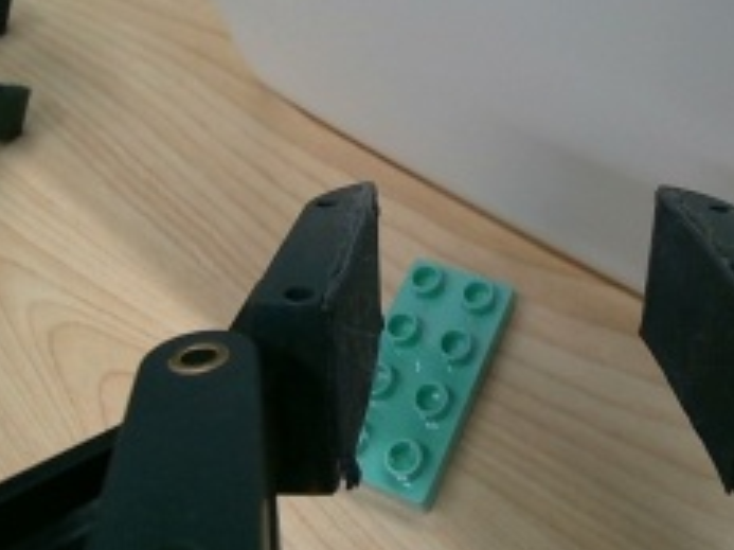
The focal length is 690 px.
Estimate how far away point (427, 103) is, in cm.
18.8
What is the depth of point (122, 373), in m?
0.21
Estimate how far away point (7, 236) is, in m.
0.25
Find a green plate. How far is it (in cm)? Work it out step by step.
Position in the image: (433, 376)
Endpoints: (377, 489), (467, 272)
Apparent size = sqrt((467 - 377)^2 + (489 - 272)^2) = 235 px
Physical size: about 6.3 cm
Depth = focal length * physical size / apparent size = 690 * 6.3 / 235 = 18.5 cm
